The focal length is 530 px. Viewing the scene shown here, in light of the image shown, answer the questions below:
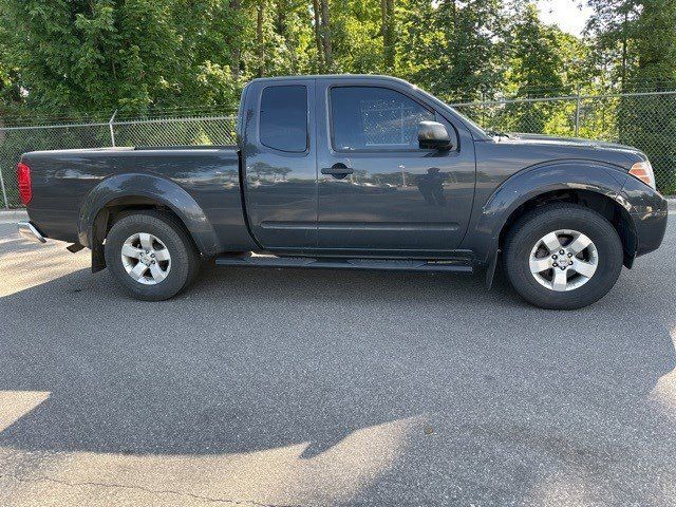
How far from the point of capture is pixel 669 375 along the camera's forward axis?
330cm

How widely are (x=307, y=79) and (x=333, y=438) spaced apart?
3.11 metres

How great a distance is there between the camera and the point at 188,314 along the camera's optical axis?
471 centimetres

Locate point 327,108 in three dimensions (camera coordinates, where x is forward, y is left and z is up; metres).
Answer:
(4.56, 0.09, 1.24)

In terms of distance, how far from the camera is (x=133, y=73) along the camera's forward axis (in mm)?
12352

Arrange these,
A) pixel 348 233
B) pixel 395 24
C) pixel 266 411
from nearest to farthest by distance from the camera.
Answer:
1. pixel 266 411
2. pixel 348 233
3. pixel 395 24

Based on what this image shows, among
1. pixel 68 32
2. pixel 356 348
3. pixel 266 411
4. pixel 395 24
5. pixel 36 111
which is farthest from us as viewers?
pixel 395 24

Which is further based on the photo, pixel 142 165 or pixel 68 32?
pixel 68 32

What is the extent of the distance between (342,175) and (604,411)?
259 centimetres

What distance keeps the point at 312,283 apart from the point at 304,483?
3.04 metres

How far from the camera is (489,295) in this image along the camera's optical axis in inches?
190

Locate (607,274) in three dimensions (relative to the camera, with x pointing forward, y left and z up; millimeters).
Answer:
(4293, -2176, -166)

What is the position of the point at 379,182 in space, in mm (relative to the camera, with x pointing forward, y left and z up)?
(4418, -346, 592)

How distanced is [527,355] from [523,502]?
1517 mm

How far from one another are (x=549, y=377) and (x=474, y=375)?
0.46 metres

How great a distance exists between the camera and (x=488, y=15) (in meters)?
13.3

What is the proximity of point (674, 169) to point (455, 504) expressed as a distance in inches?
391

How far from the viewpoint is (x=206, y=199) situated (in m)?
4.72

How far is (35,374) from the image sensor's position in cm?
368

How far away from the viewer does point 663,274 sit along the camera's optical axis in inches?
208

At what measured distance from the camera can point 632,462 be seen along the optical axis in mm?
2512

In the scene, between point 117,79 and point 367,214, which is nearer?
point 367,214

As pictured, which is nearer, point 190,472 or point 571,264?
point 190,472
